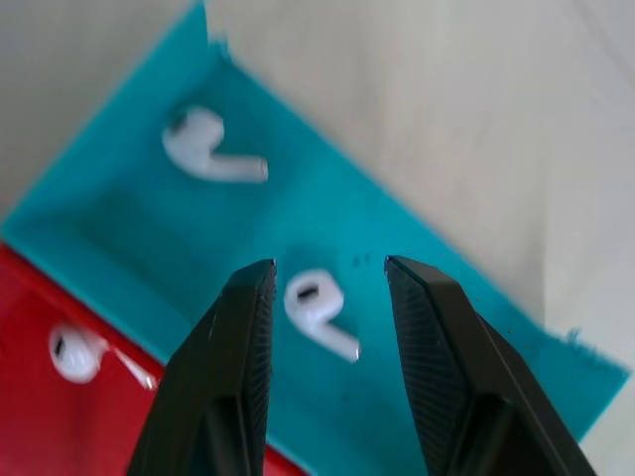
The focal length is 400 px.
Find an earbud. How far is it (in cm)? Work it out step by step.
Location: (314, 297)
Opposite edges: (304, 272), (330, 350)
Span in pixels = sqrt((330 - 304)**2 + (350 - 272)**2) = 82 px
True span ~ 3.2 cm
Distance from the camera = focal length * true span / span in pixels = 400 * 3.2 / 82 = 15.6 cm
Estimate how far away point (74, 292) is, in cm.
10.6
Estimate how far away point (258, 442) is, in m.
0.066
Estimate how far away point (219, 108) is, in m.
0.152
